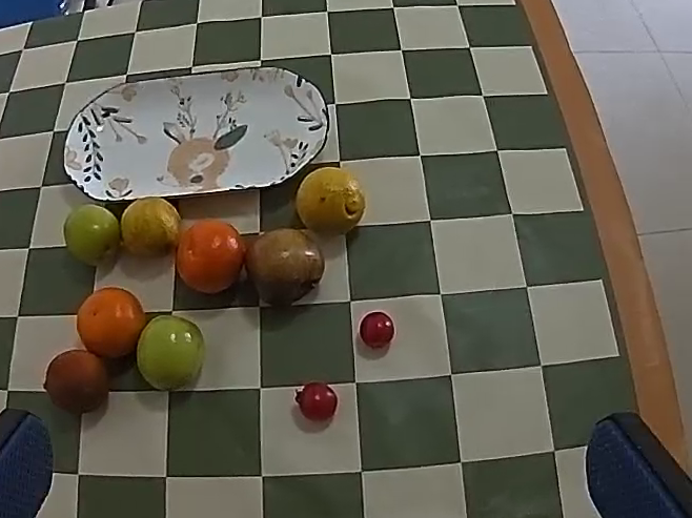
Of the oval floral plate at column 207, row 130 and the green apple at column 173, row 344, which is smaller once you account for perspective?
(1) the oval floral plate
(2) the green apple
2
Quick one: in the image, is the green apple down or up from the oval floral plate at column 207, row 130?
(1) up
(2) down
2
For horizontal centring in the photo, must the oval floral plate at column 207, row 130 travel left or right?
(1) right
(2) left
1
